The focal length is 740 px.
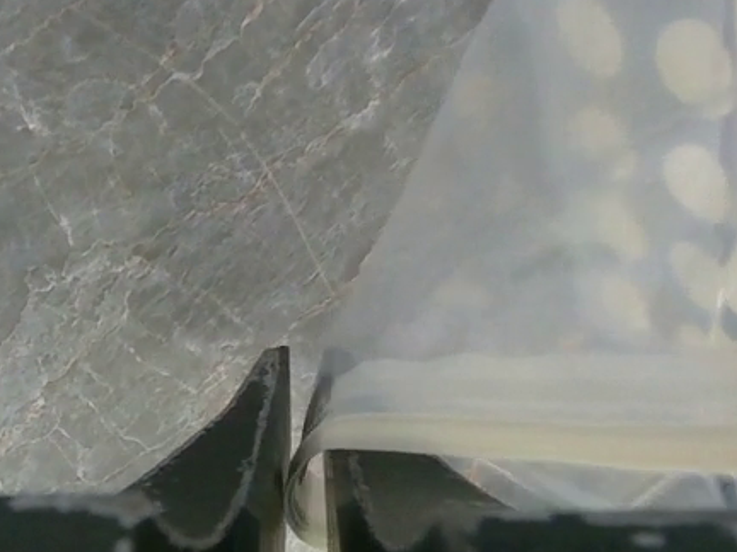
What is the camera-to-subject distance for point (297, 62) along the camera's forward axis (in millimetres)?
303

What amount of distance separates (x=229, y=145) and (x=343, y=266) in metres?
0.07

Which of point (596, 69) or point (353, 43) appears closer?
point (353, 43)

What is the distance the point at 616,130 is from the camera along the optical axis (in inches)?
15.23

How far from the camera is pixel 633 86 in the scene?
15.25 inches

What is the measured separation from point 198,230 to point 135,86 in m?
0.06

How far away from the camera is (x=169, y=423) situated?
30.5cm

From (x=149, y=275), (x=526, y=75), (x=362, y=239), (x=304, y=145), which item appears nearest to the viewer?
(x=149, y=275)

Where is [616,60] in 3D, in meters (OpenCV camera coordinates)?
(0.125, -0.109, 0.381)

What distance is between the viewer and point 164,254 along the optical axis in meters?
0.29

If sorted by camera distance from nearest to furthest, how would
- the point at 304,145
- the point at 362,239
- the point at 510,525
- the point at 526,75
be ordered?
the point at 510,525 < the point at 304,145 < the point at 362,239 < the point at 526,75

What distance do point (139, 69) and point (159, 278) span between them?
8.2cm

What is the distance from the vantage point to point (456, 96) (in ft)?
1.13

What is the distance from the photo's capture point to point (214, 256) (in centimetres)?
30.1

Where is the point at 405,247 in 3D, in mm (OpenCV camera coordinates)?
(16, -13, 347)

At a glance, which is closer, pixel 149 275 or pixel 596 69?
pixel 149 275

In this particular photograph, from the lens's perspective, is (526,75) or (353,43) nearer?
(353,43)

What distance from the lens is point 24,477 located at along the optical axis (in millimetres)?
281

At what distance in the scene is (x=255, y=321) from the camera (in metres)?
0.32

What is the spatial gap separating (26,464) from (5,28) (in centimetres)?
16.4

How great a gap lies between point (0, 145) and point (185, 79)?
73 mm

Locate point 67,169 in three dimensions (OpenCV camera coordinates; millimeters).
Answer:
(-113, -40, 267)

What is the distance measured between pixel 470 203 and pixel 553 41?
0.09 m
